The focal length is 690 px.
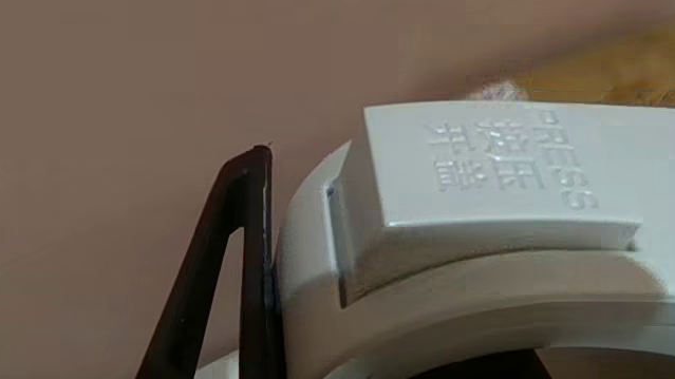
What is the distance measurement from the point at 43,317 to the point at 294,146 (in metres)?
0.174

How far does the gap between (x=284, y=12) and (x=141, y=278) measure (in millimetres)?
174

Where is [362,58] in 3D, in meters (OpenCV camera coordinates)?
(0.011, -0.058, 0.315)

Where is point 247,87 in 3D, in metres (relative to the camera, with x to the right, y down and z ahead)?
(-0.040, -0.045, 0.306)

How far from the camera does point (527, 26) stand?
33.3 cm

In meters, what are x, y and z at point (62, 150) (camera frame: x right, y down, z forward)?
(-0.121, -0.017, 0.297)

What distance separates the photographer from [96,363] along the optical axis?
1.377 feet

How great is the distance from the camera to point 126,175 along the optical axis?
32.0 cm

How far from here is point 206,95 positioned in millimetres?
302

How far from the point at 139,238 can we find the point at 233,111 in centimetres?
9.1

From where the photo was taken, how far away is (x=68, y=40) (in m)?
0.262

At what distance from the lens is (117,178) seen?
0.319m

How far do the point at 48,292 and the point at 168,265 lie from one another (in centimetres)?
6.6

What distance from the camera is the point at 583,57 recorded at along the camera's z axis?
0.314 meters

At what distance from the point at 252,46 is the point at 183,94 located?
0.037 m

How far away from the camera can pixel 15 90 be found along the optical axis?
0.269 meters

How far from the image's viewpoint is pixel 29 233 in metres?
0.326
